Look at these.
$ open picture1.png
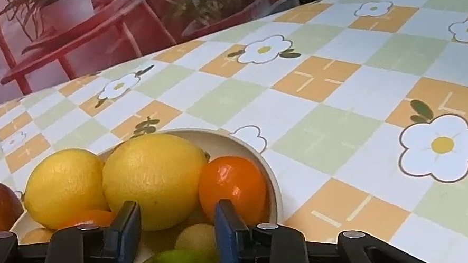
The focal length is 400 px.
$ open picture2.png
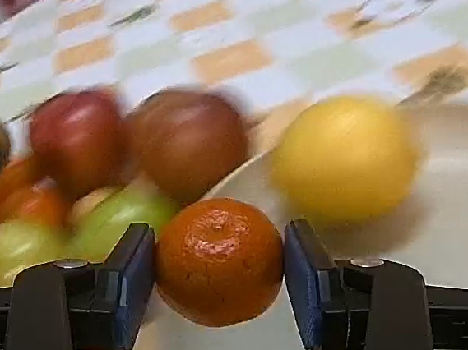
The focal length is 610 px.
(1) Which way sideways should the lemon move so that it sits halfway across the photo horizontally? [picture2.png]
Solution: left
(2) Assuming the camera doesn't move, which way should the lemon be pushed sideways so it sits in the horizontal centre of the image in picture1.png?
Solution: right
